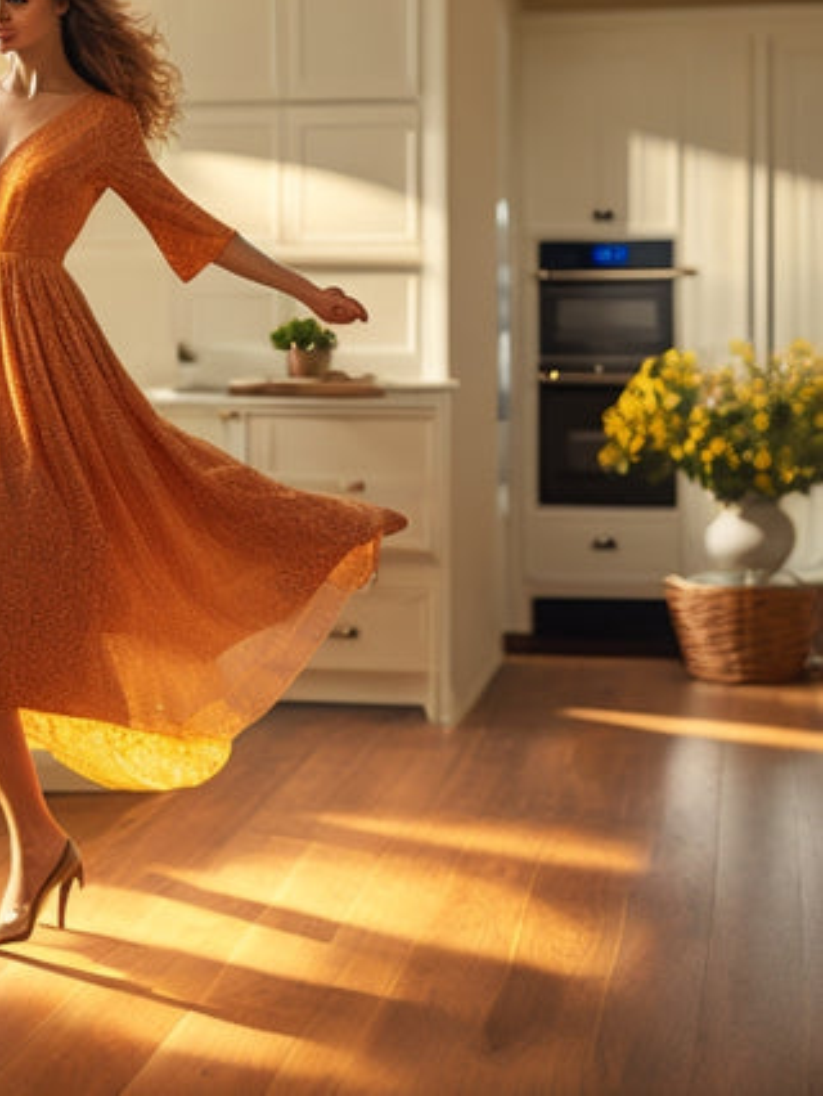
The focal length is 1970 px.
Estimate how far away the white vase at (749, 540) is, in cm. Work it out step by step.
Edges: (703, 540), (795, 540)
Actual span ≈ 28.7 cm
Span in pixels = 795 - 703 = 92 px
Distance from the camera = focal length * actual span / span in pixels = 1970 * 28.7 / 92 = 614.6 cm
